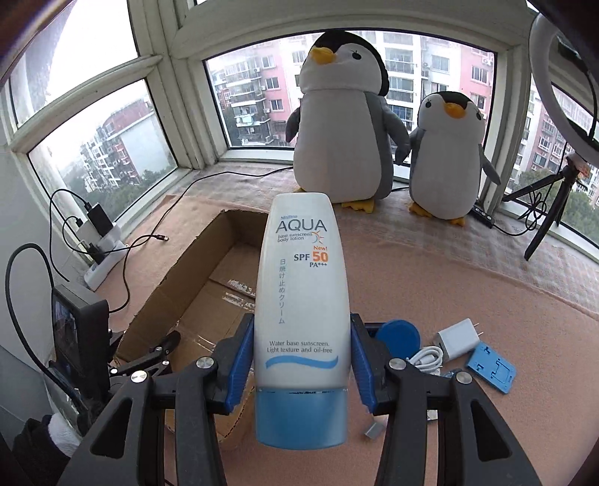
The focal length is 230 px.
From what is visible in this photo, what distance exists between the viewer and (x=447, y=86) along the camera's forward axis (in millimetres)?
256

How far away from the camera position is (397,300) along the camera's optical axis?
26.0 cm

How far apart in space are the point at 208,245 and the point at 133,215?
340mm

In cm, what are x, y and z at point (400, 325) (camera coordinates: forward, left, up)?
(20.9, -9.9, -6.6)

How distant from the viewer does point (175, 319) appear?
27.0 cm

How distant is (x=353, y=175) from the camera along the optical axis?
1.115 ft

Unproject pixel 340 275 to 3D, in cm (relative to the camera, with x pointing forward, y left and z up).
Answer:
(11.4, -2.0, -0.8)

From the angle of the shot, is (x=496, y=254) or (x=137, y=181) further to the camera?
(x=137, y=181)

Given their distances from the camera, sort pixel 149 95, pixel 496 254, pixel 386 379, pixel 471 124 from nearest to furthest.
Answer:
pixel 386 379 < pixel 471 124 < pixel 496 254 < pixel 149 95

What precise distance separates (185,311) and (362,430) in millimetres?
261

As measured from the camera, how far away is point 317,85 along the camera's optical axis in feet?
0.86

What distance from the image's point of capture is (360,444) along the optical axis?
16.3 centimetres

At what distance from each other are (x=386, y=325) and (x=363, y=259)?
0.12m

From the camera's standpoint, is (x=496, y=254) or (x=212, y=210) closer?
(x=496, y=254)

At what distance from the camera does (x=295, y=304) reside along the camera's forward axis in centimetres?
10.2

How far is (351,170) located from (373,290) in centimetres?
18.8

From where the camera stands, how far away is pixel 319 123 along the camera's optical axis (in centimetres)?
30.5

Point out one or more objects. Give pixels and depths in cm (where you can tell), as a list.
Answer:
- white sunscreen tube (302,284)
- blue round lid (399,337): 20.7 cm
